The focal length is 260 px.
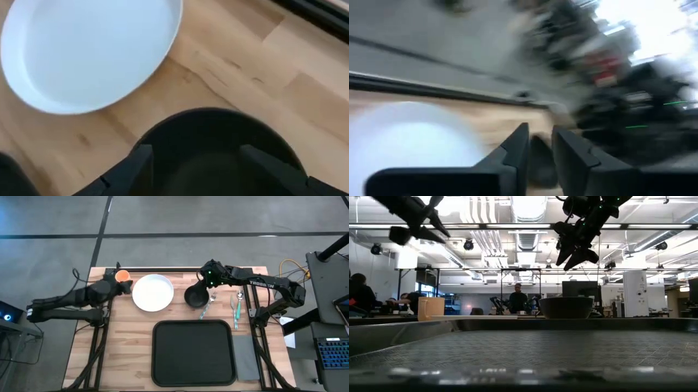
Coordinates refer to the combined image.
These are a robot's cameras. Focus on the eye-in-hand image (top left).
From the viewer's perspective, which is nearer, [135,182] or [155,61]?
[135,182]

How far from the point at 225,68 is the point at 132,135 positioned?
134 mm

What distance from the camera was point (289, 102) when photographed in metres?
0.278

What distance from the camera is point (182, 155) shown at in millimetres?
241

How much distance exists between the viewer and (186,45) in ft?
1.098

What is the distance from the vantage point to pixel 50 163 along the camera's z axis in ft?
1.048

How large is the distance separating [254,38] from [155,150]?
0.182m

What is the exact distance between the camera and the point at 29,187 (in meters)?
0.293

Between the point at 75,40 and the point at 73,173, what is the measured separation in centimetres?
18.6

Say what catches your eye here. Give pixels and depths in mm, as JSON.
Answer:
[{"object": "bowl", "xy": [215, 187], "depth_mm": 244}]

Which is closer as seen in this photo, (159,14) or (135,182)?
(135,182)

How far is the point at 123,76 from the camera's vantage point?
34.0 cm

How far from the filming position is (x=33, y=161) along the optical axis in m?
0.326

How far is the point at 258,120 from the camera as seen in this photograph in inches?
8.15

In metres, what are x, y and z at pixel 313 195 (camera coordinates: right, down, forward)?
(0.035, 0.024, 0.064)

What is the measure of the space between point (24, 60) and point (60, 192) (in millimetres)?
202

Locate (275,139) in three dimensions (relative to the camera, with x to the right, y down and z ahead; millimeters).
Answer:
(78, 32, 201)

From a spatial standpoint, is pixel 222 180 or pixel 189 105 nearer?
pixel 222 180
